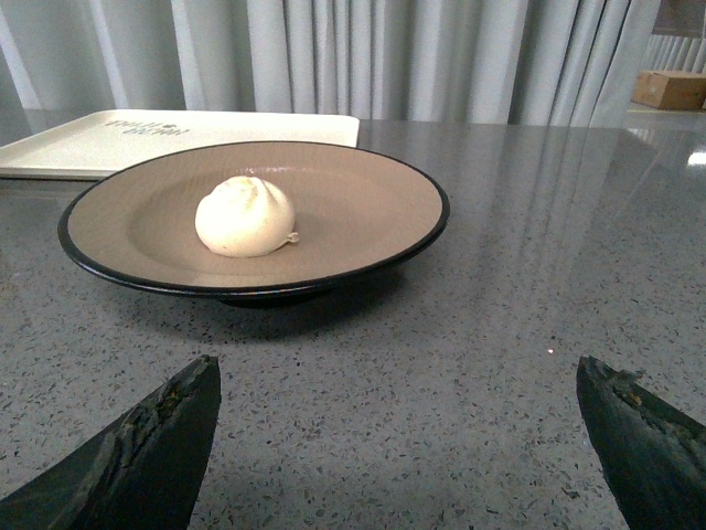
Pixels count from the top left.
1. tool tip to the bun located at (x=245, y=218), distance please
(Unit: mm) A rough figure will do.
158
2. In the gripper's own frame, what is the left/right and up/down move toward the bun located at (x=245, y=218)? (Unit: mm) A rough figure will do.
left: 66 and down: 24
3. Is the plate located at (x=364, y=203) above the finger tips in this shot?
yes
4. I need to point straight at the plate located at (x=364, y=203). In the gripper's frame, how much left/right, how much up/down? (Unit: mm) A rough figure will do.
left: 1 and down: 44
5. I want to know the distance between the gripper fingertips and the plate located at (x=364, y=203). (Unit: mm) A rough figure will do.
219
